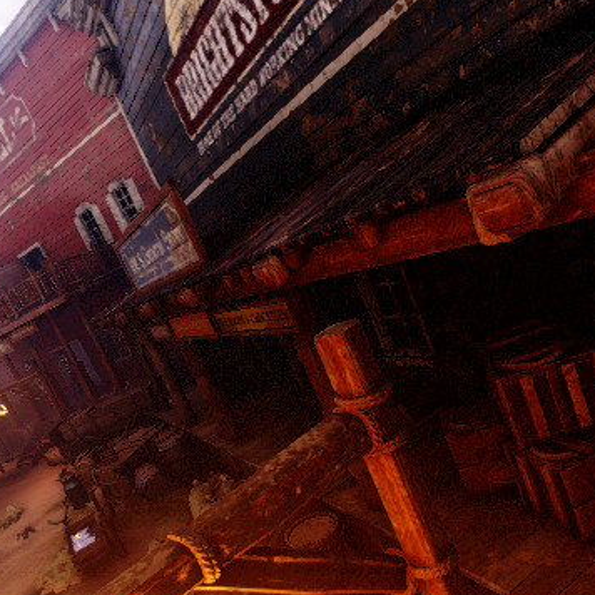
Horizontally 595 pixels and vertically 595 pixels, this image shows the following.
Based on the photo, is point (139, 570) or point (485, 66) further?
point (485, 66)

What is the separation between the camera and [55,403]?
15.1m

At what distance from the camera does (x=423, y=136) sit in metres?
3.48

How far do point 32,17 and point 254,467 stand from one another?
16297 mm

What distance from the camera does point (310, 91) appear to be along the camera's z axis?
249 inches

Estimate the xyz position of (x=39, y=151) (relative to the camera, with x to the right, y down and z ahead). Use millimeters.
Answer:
(-9149, -5010, 18991)

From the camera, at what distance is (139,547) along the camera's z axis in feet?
27.7

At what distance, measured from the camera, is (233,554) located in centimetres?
168

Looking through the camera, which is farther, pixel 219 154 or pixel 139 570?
pixel 219 154

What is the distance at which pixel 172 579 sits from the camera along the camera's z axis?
1546mm

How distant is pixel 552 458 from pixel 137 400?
11.4 metres

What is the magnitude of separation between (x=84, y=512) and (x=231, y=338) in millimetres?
5211

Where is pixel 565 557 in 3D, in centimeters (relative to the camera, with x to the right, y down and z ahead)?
(184, 181, 365)

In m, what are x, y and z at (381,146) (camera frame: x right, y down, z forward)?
(0.62, -1.12, 4.44)

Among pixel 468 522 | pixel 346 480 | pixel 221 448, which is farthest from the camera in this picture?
pixel 221 448

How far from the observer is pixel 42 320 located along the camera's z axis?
72.7 feet

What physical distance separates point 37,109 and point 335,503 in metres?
17.9

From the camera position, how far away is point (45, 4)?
16.6m

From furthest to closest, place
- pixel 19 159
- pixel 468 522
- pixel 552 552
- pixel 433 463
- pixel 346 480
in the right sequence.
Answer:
pixel 19 159, pixel 346 480, pixel 433 463, pixel 468 522, pixel 552 552

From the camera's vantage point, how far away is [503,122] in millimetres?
2359

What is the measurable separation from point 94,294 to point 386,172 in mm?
18903

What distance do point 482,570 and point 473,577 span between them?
0.26ft

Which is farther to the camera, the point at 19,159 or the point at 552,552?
the point at 19,159
